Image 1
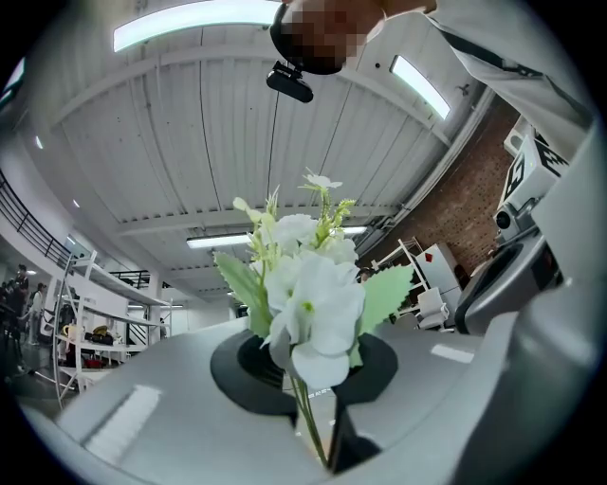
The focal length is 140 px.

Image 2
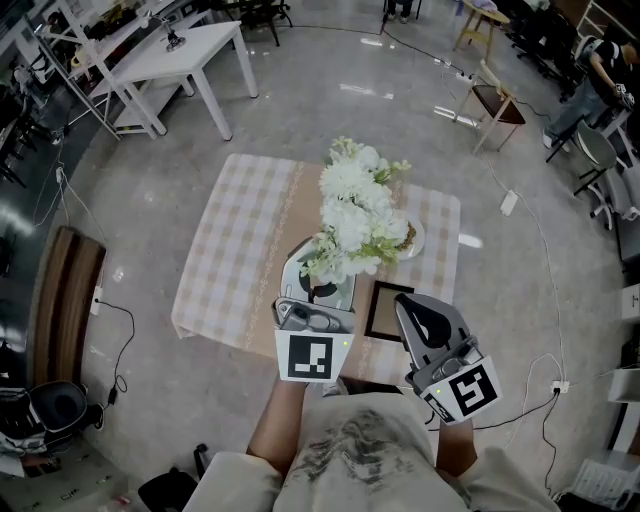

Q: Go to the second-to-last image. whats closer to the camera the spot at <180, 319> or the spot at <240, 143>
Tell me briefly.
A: Going with the spot at <240, 143>.
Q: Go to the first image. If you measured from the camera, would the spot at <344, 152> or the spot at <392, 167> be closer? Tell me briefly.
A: The nearer one is the spot at <344, 152>.
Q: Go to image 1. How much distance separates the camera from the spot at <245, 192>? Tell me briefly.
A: That's 194 cm.
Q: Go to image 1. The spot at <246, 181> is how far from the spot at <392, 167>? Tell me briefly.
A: approx 245 cm
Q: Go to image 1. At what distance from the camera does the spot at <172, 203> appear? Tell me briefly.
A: Depth: 163 cm.
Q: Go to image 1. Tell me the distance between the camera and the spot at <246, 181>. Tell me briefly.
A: The depth is 179 cm.
